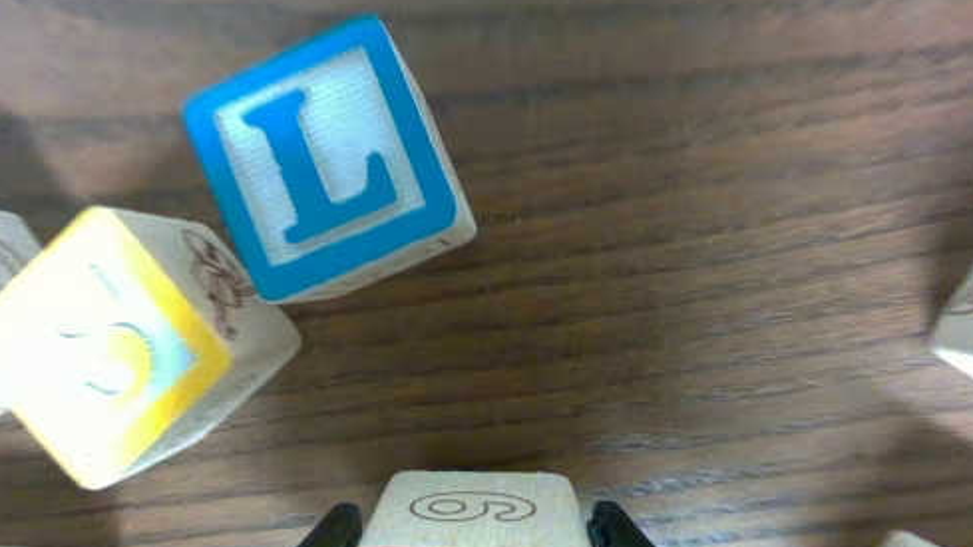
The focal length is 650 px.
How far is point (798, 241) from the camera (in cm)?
10.9
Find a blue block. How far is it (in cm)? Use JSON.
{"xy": [319, 146], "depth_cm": 8.5}
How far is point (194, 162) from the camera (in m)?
0.118
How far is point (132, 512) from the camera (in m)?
0.123
